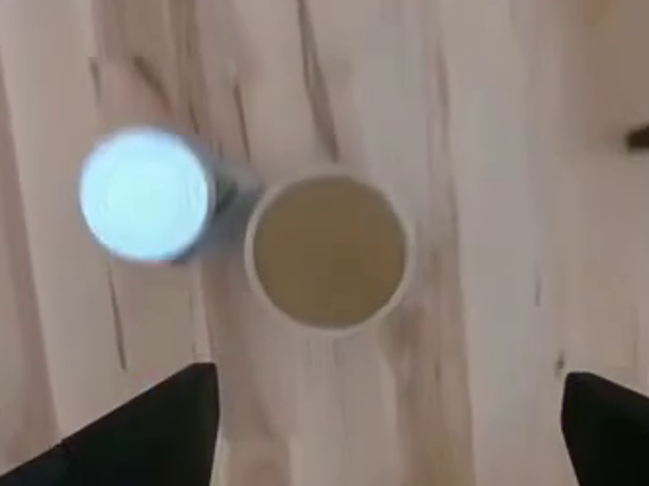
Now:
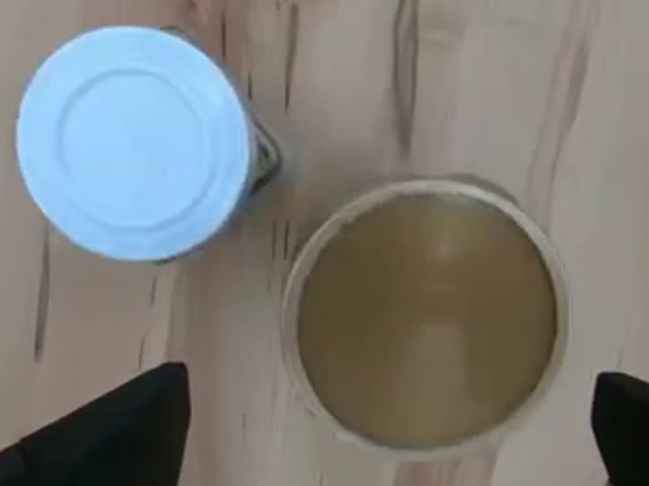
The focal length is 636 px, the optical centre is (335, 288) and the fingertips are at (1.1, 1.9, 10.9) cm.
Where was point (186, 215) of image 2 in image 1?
[185, 237]
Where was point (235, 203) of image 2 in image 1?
[204, 221]
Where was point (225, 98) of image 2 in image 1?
[188, 162]
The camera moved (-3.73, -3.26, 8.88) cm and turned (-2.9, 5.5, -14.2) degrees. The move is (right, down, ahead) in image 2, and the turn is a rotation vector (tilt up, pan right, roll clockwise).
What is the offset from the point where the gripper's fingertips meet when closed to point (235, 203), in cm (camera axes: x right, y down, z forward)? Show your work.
Match in image 1: (204, 221)
Lens distortion: small
Corrected for the turn = (204, 221) rotated by (2.9, -5.5, 14.2) degrees = (164, 148)
Parallax in x = 164 - 235 = -71 px
Pixels from centre = 164 - 335 = -171 px
Depth = (focal length * move right - pixels from centre * move ahead) / parallax = (636 * (-3.73) - (-171) * 8.88) / (-71) = (-2372.28 - (-1518.48)) / (-71) = -853.8 / (-71) = 12.0 cm
Right of the camera = (x - centre x) * depth / focal length = (235 - 335) * 12.0 / 636 = -1.9 cm
Down from the camera = (y - centre y) * depth / focal length = (203 - 288) * 12.0 / 636 = -1.6 cm
Offset = (right, down, depth) - fingertips = (-1.9, -1.6, 12.0) - (1.1, 1.9, 10.9) = (-3.0, -3.5, 1.1) cm
Would closing now pinch that exact spot? no
